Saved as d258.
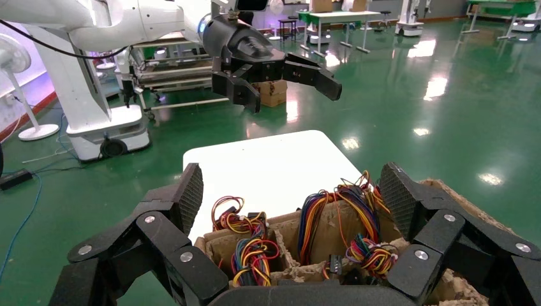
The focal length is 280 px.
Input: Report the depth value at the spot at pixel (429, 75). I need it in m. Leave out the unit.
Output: 3.43
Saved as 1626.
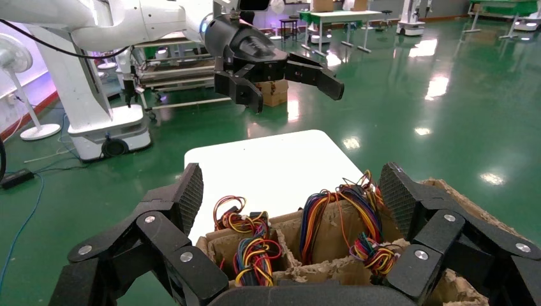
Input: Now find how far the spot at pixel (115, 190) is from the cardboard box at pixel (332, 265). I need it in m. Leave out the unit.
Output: 1.84
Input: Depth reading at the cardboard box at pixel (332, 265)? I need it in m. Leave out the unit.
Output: 0.35
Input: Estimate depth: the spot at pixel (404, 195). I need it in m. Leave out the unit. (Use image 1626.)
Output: 0.12
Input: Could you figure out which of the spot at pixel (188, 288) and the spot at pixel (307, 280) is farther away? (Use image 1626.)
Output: spot at pixel (307, 280)
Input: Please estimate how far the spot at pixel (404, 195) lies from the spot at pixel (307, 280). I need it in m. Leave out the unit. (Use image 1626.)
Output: 0.26
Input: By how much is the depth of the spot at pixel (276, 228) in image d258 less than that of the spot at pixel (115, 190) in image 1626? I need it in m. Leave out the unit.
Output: 1.42
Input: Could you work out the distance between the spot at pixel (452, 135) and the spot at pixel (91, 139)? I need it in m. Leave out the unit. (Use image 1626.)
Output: 2.81
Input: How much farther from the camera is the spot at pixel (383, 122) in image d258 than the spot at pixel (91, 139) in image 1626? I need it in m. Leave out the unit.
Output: 0.42
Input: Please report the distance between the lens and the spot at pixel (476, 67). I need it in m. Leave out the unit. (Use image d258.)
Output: 3.61
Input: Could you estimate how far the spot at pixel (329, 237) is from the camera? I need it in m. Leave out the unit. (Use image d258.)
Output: 0.43
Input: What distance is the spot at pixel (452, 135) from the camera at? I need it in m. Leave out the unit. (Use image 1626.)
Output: 2.24
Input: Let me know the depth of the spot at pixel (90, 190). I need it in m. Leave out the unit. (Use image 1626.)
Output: 1.82
